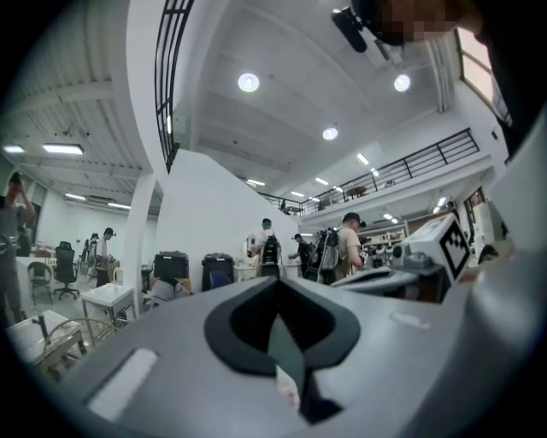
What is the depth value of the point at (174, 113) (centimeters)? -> 366.9
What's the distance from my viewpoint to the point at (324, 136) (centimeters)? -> 410.5
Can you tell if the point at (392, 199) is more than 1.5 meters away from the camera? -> Yes.
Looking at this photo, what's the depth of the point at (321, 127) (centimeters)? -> 474.7
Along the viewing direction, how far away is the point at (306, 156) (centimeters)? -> 653.4
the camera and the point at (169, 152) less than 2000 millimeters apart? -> No.
